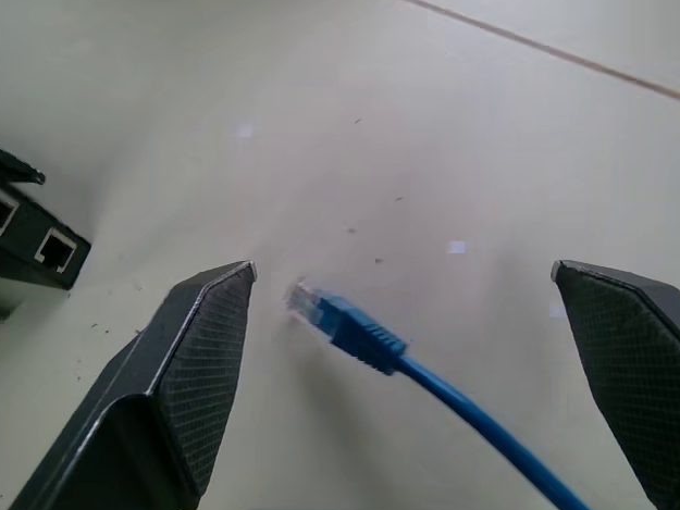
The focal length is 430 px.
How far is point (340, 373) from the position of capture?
0.110 meters

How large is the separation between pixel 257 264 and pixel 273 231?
0.012 metres

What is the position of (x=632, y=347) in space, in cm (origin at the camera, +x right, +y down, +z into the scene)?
(4.9, 1.6, 7.2)

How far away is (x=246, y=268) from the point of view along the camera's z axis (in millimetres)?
94

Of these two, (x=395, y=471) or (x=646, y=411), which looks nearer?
(x=646, y=411)

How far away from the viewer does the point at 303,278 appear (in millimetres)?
124

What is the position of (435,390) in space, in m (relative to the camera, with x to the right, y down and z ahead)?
(0.020, 0.029, 0.092)

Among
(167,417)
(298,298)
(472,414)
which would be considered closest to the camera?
(167,417)

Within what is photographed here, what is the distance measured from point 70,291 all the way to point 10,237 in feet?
0.075

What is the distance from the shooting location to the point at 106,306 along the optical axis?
125mm

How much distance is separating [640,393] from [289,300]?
82 mm

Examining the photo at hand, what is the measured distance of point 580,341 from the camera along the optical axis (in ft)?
0.297

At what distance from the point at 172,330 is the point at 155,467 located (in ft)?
0.065

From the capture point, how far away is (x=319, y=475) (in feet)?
0.322

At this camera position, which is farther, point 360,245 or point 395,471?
point 360,245

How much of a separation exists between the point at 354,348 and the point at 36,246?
0.095 metres

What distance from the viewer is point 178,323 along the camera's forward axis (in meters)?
0.067

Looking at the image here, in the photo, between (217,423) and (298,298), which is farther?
(298,298)

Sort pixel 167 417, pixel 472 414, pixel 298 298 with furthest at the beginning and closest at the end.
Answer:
pixel 298 298 > pixel 472 414 > pixel 167 417

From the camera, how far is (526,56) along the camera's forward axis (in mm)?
169

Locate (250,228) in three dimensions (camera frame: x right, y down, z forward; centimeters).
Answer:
(-2.7, -0.8, 13.2)

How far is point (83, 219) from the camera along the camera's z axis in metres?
0.138
